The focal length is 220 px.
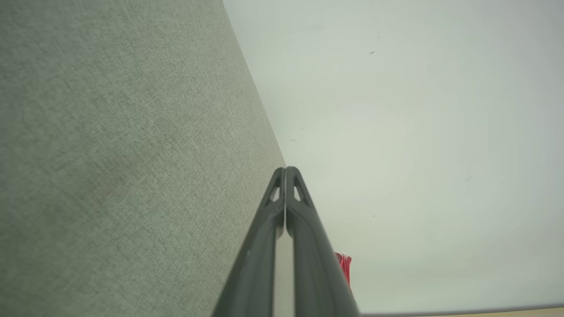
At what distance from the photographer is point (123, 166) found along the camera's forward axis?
0.470 feet

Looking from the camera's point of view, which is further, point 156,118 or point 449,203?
point 449,203

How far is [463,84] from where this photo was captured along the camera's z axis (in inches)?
19.35

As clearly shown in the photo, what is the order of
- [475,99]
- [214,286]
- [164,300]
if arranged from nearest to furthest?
[164,300] → [214,286] → [475,99]

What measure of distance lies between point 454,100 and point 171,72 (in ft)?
2.06

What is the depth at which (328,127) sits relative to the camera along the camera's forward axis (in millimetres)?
608

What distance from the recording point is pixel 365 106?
1.860 feet

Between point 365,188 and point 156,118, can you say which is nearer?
point 156,118

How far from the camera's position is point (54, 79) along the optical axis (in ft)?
0.37

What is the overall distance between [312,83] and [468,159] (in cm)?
50.0

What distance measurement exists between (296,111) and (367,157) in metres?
0.26

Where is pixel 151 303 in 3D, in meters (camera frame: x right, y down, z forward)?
(-0.095, 0.097, 0.148)

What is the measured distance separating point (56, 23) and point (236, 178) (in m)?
0.21

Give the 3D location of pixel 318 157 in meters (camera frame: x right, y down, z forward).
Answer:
(0.110, -0.033, 0.665)

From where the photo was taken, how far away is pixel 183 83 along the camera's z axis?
0.22m

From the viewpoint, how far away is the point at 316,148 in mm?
648

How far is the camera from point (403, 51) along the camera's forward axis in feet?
1.59

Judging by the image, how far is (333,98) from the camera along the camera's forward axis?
1.839 ft

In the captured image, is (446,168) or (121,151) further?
(446,168)

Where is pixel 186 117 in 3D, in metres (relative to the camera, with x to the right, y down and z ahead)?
(-0.098, -0.051, 0.212)

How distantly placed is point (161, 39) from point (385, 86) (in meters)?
0.51

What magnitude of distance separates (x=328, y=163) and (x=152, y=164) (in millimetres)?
565

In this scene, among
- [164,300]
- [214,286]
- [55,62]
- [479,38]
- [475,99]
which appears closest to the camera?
[55,62]
